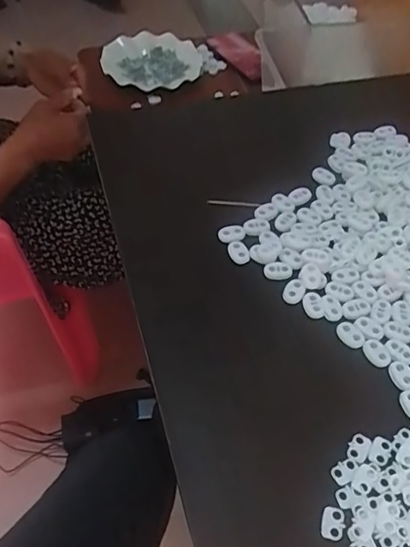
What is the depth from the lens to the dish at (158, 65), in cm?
94.3
